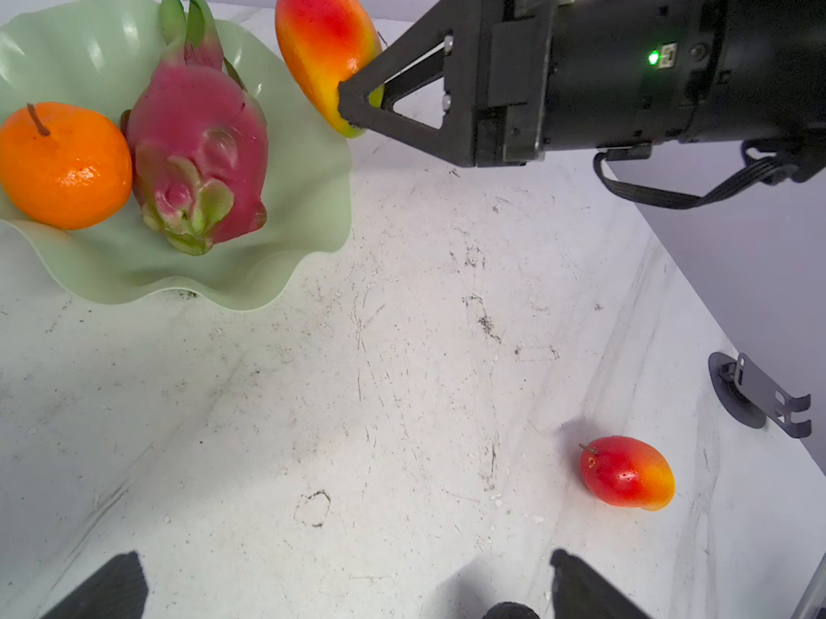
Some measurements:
Because of the orange at (x=62, y=160), which side of the frame is the safe lane, right or left?
Answer: right
From the viewpoint of someone looking back toward the camera, is the orange at (x=62, y=160) left of the dragon fruit at (x=196, y=128)?
Answer: no
Which image direction, left or right, takes a centred tool toward the fruit bowl at (x=78, y=54)?
Answer: left
Would nudging the camera leftward bring the dragon fruit at (x=196, y=128) closer to the middle of the view?
Answer: yes
